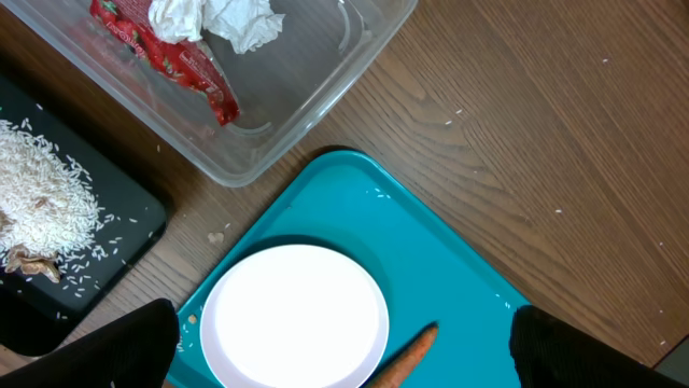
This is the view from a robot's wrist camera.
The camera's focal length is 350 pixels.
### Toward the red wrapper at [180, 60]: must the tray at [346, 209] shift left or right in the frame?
Left

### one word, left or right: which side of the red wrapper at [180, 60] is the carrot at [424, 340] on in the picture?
Right

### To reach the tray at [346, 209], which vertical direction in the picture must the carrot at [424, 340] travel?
Up

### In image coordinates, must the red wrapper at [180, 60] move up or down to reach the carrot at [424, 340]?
Down

